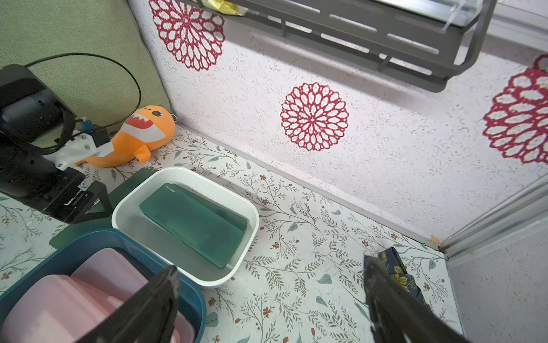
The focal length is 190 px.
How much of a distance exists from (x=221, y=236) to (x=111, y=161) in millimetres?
332

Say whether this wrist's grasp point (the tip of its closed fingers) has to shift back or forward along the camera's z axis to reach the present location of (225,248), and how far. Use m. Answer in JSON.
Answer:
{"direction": "forward", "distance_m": 0.249}

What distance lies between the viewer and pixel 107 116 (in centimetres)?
49.1

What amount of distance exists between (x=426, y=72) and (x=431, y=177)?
281 millimetres

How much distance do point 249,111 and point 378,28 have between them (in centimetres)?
34.3

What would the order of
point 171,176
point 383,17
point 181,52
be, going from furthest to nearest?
point 181,52, point 171,176, point 383,17

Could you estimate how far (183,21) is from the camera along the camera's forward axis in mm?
464

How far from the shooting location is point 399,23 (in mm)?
282

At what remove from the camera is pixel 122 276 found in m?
0.31

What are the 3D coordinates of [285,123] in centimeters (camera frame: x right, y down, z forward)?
(3.8, -11.1, 51.8)

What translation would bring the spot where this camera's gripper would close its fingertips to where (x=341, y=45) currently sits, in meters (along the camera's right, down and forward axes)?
(0.103, -0.221, 0.190)

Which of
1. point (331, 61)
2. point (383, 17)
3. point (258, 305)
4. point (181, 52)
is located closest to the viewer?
point (383, 17)

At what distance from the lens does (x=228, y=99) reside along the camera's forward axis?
0.54 meters

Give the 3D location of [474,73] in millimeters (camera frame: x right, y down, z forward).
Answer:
(344, -148, 323)

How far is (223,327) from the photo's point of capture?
312 millimetres

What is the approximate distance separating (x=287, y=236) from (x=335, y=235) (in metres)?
0.12

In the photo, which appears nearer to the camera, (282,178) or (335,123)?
(335,123)

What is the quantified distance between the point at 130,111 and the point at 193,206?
345 millimetres

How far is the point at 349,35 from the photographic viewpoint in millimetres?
249

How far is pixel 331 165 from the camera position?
0.54 m

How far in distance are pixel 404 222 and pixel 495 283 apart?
0.19m

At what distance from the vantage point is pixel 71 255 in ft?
0.97

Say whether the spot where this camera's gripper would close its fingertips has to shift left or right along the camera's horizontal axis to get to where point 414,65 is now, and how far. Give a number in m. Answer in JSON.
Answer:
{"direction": "right", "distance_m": 0.190}

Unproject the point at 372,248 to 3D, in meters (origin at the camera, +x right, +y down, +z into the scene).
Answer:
(0.243, 0.181, 0.459)

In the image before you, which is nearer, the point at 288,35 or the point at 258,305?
the point at 288,35

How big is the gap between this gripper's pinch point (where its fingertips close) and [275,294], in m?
0.31

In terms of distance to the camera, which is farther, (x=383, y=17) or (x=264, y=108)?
(x=264, y=108)
